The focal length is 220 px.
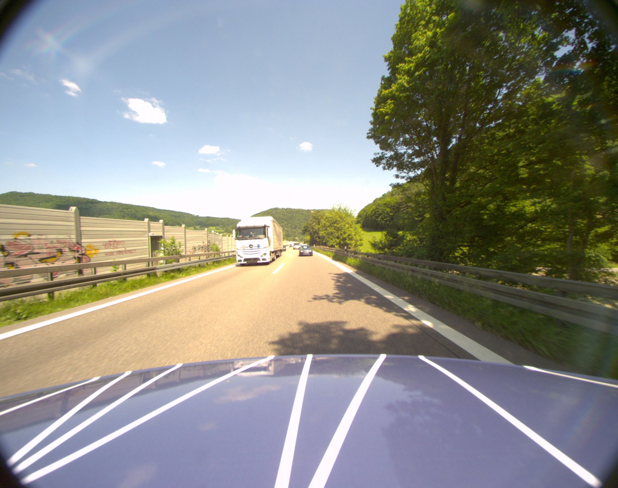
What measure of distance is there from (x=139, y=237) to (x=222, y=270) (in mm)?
5099

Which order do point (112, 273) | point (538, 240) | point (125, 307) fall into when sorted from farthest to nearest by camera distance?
point (538, 240) > point (112, 273) > point (125, 307)

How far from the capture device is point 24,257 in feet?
23.4

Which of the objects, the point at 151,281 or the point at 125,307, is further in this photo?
the point at 151,281

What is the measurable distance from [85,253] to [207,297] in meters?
6.41

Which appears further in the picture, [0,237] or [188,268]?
[188,268]

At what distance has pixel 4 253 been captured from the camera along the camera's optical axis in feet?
21.8

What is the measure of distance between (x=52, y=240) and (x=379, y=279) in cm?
1237

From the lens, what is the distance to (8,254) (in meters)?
6.74

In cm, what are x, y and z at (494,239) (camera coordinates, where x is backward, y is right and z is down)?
(-1525, 1295, -49)

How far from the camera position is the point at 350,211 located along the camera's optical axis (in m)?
58.8

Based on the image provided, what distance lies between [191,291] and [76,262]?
4.90 m

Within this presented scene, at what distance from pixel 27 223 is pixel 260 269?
10.3 meters

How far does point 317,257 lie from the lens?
77.8 feet

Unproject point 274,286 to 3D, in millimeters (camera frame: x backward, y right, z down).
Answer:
(-8714, -1428, 1611)

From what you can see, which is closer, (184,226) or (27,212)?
(27,212)

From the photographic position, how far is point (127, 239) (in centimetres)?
1127

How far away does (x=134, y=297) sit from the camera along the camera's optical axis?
7.73 metres

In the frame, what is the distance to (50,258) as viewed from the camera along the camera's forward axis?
7828 mm

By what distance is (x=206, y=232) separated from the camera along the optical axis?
20491mm

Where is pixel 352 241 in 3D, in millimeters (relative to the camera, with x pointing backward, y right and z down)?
(-52838, 10353, -1294)

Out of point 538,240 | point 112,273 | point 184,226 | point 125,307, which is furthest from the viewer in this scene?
point 184,226

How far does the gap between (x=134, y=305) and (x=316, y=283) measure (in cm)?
611
